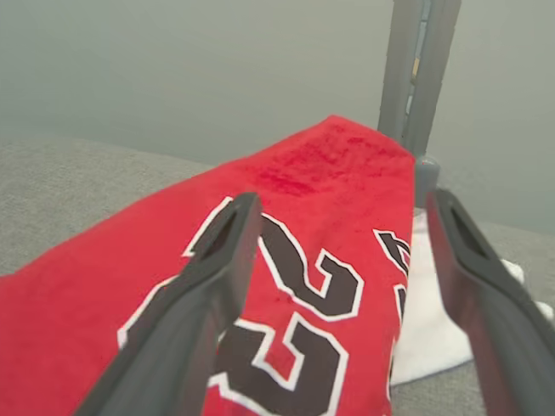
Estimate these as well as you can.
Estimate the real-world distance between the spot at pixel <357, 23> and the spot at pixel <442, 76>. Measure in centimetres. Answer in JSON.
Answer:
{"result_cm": 12.9}
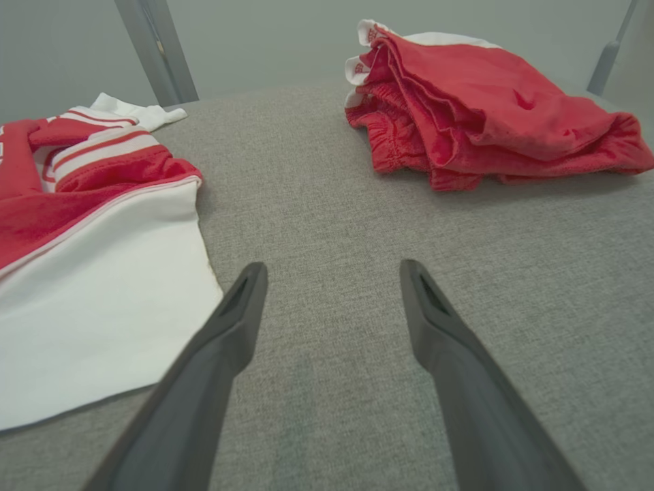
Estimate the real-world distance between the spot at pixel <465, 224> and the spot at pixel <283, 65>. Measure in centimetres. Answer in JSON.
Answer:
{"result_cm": 59.3}
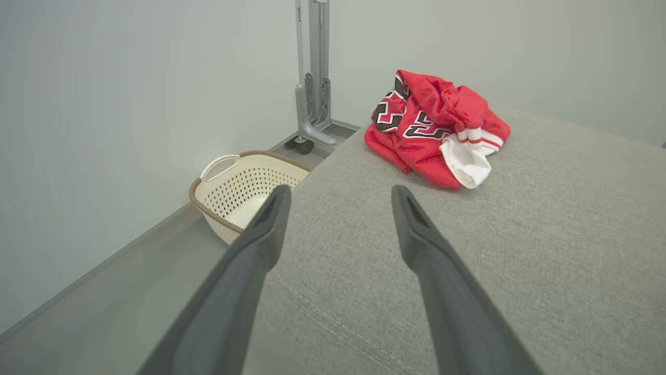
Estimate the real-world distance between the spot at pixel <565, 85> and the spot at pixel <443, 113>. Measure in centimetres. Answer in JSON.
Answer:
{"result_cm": 62.7}
